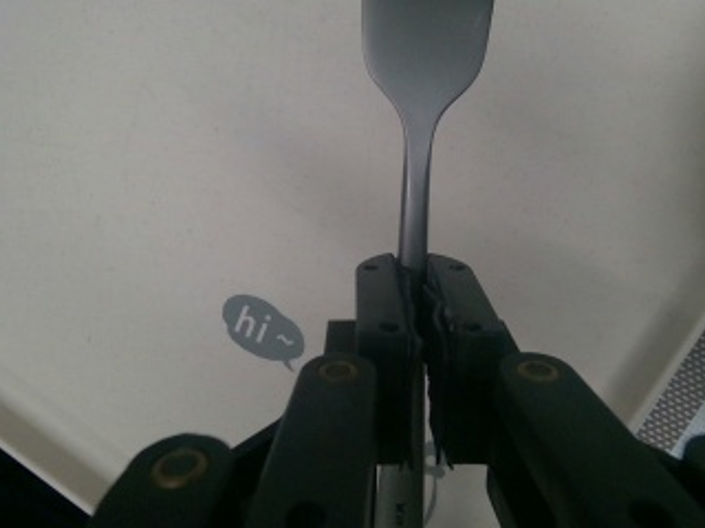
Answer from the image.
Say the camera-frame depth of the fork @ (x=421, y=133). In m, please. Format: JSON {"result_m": 0.094}
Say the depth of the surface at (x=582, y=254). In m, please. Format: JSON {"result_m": 0.152}
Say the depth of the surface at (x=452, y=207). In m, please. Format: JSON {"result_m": 0.159}
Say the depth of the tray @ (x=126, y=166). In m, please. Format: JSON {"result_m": 0.180}
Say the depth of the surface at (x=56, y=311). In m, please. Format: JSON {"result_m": 0.184}
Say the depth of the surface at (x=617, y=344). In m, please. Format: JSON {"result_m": 0.150}
